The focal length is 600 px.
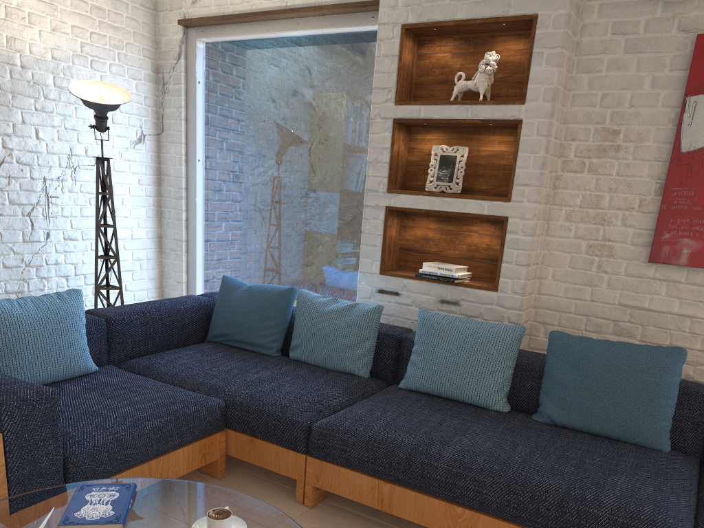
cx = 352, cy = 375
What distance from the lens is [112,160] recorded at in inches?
156

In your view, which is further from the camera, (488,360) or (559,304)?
(559,304)

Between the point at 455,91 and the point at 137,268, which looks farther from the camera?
the point at 137,268

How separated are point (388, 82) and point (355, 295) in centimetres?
124

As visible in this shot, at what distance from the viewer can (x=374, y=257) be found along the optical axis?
3363mm

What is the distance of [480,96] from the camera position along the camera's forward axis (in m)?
2.91

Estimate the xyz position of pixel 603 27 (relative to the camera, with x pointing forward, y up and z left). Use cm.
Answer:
(271, 157, -114)

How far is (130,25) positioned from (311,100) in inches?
52.5

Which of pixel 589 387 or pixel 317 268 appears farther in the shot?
pixel 317 268

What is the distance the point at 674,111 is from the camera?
8.67 ft

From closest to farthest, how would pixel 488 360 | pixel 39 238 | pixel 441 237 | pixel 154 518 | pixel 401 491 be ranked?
pixel 154 518, pixel 401 491, pixel 488 360, pixel 441 237, pixel 39 238

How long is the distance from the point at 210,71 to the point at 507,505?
3477 millimetres

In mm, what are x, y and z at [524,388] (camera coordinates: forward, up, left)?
(2763, -57, -794)

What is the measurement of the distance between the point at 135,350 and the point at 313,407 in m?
1.15

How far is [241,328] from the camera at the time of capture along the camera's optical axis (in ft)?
11.1

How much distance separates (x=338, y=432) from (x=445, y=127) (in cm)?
180

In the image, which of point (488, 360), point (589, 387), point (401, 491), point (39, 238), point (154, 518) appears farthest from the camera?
point (39, 238)

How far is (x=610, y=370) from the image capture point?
2.45 meters

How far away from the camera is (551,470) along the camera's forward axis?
2.13 meters

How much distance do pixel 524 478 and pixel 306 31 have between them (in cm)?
291

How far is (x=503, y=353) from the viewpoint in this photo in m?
2.68

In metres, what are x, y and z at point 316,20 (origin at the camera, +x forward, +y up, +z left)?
(3.47, 2.05, 0.20)

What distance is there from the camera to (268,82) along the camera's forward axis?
379 cm
